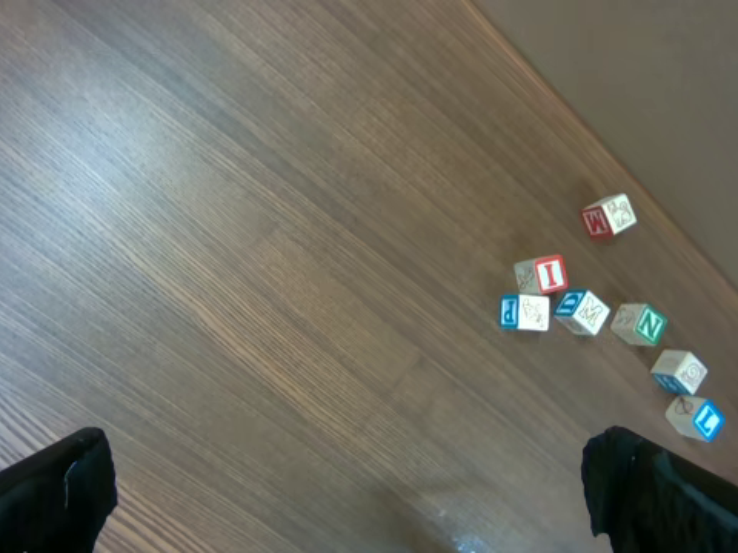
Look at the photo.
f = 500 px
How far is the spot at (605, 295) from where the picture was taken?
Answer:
49.4 centimeters
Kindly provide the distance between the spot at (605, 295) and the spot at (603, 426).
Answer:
12.6 centimeters
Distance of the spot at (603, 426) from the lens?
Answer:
48.1 centimeters
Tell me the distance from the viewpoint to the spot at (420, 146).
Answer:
45.0 centimeters
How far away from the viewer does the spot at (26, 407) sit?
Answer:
34.5 centimeters
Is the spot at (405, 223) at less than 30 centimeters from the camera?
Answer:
Nope
